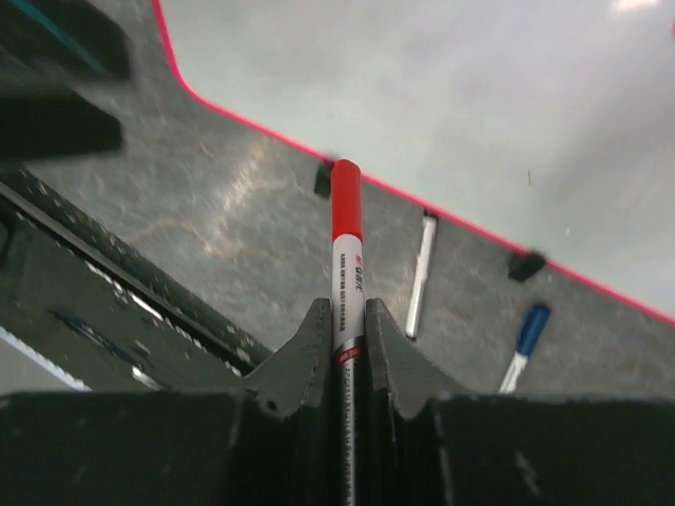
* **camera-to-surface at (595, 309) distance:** 330 mm
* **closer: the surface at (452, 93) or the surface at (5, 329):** the surface at (452, 93)
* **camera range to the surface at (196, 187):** 367 mm
